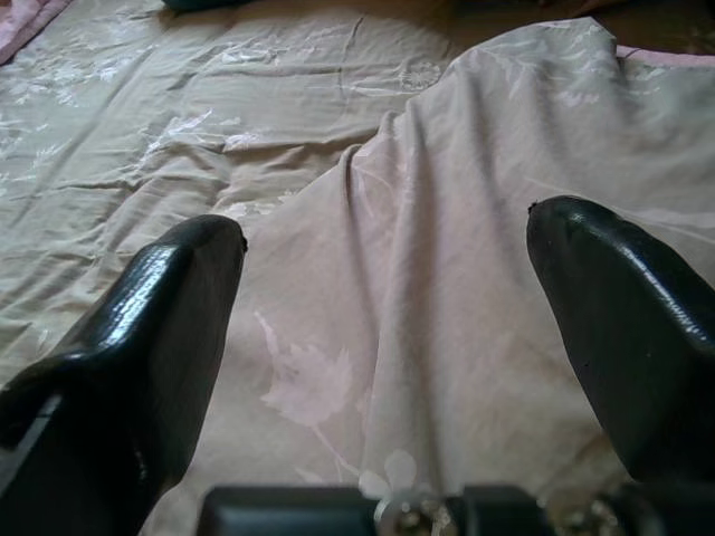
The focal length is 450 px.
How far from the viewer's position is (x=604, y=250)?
0.075 meters

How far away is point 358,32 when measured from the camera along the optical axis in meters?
0.773

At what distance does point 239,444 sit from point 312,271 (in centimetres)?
13.2

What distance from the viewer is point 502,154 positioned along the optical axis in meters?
0.364

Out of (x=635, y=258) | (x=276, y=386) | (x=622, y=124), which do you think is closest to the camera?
(x=635, y=258)

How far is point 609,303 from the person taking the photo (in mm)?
74

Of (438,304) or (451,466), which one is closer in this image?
(451,466)

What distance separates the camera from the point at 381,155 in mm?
413

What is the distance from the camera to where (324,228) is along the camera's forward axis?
36.8 centimetres

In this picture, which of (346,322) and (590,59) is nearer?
(346,322)

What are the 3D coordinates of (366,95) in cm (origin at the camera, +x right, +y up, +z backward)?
(1.3, 25.7, -66.5)

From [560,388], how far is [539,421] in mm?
22

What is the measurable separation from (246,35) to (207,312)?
912 mm

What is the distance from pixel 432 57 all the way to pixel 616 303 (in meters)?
0.704

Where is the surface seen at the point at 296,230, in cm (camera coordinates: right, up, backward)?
(-5.2, 3.1, -38.0)

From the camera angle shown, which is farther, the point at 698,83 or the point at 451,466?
the point at 698,83

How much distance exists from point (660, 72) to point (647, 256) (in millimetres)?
419

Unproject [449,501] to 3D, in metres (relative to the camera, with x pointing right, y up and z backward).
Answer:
(0.009, -0.023, -0.044)

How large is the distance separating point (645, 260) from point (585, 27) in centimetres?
48.0

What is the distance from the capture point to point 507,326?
26.6 centimetres

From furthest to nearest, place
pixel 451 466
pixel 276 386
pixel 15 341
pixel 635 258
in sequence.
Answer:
pixel 15 341 → pixel 276 386 → pixel 451 466 → pixel 635 258

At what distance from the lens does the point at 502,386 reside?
9.53 inches

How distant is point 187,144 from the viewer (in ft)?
2.221
